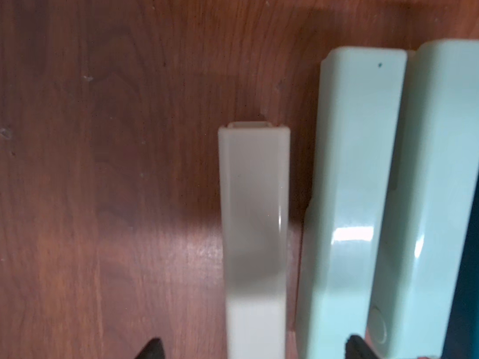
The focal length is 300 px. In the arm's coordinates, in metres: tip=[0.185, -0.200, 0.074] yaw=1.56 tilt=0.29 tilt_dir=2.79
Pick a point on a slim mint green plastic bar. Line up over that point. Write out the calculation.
Slim mint green plastic bar: pixel (454, 68)
Where the gripper would land: (252, 286)
Gap right in the picture ≈ 0.076 m
Gap up in the picture ≈ 0.082 m
Picture right, in the arm's axes = (cos(yaw), sin(yaw)) = (cos(1.56), sin(1.56)) = (0.011, 1.000)
Picture up, in the arm's axes = (-sin(yaw), cos(yaw)) = (-1.000, 0.011)
Move = gap right * picture right + gap up * picture up = 0.076 * (0.011, 1.000) + 0.082 * (-1.000, 0.011) = (-0.081, 0.077) m
Target = tip + move = (0.185, -0.200) + (-0.081, 0.077) = (0.104, -0.123) m
Distance to move = sqrt((-0.081)^2 + 0.077^2) = 0.112 m
Already lined up (within 0.02 m)? 0.112 >= 0.02, so no
